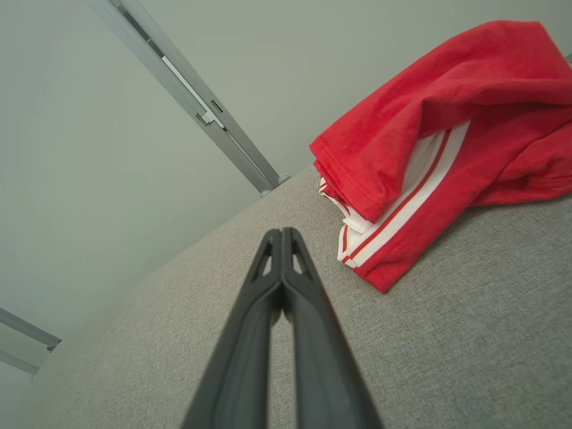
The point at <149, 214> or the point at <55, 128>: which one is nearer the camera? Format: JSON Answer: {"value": "point at <55, 128>"}
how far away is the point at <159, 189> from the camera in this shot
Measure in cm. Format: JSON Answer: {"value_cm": 71.0}
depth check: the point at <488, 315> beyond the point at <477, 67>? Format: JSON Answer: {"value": false}
